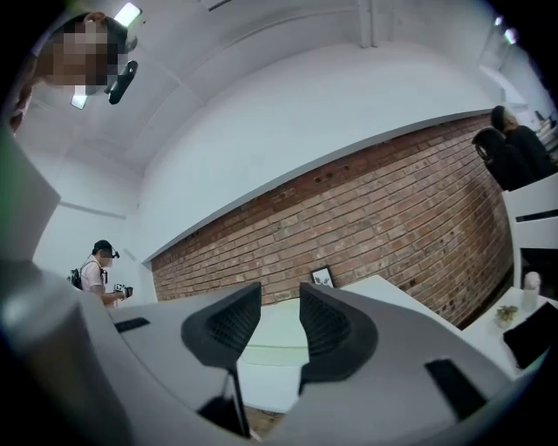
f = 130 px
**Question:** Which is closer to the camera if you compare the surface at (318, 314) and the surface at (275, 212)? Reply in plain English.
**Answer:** The surface at (318, 314) is nearer.

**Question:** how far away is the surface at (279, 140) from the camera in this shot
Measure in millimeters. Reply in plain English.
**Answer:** Roughly 753 millimetres from the viewpoint.

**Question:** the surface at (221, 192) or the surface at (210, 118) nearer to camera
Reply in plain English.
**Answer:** It's the surface at (221, 192).

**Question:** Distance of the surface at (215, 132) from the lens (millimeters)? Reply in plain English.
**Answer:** Maybe 1027 millimetres.

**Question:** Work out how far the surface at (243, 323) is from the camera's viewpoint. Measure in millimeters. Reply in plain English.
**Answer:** 78 millimetres, roughly.

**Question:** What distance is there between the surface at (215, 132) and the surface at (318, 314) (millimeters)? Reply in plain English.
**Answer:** 1436 millimetres

